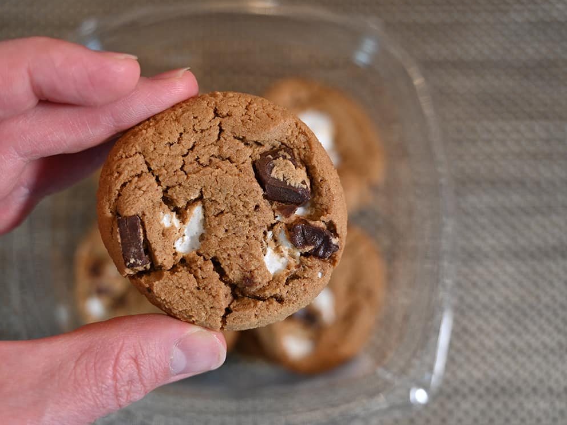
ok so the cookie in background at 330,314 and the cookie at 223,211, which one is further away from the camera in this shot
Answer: The cookie in background
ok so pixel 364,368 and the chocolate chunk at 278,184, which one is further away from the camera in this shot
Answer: Pixel 364,368
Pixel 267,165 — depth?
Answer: ~21.1 cm
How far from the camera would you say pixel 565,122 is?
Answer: ~36.7 cm
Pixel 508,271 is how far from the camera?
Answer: ~34.9 cm
